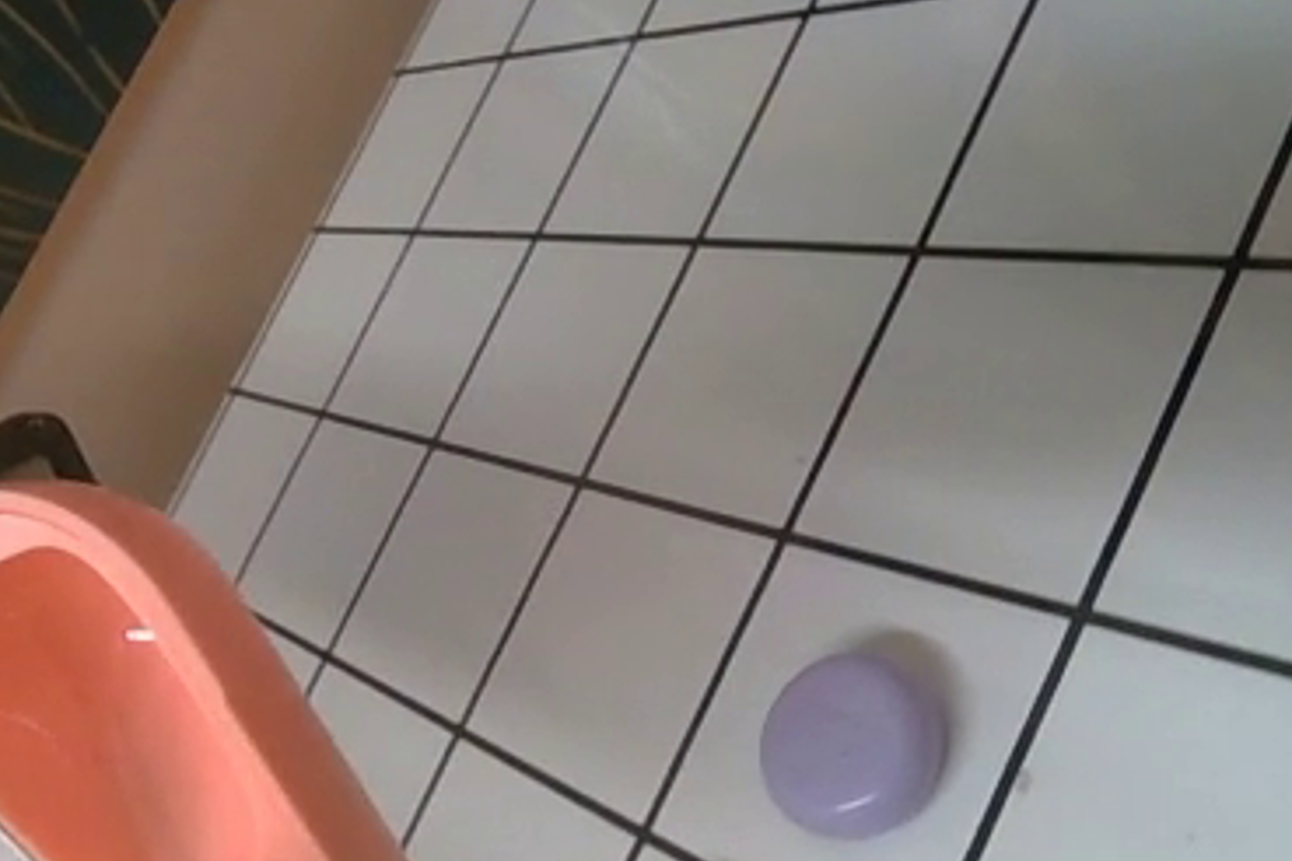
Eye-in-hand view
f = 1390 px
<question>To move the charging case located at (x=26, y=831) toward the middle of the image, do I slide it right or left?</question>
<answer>right</answer>
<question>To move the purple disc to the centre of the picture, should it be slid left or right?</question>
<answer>left</answer>
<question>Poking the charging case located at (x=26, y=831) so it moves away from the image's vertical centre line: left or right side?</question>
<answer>right</answer>
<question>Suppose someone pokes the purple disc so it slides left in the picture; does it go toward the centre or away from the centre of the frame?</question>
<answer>toward the centre</answer>
